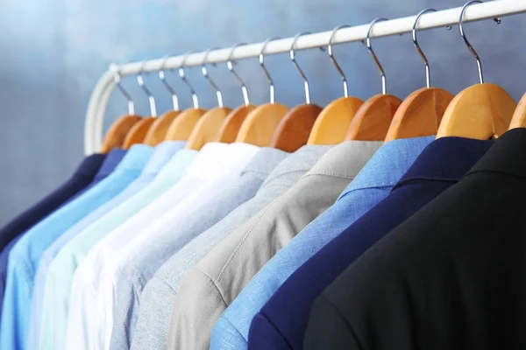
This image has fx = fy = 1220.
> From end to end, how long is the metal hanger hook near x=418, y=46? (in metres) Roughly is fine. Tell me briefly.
It's about 0.1 m long.
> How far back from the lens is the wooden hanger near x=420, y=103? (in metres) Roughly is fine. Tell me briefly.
Looks like 1.4 m.
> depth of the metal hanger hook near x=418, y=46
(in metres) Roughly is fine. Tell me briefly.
I'd say 1.5 m.
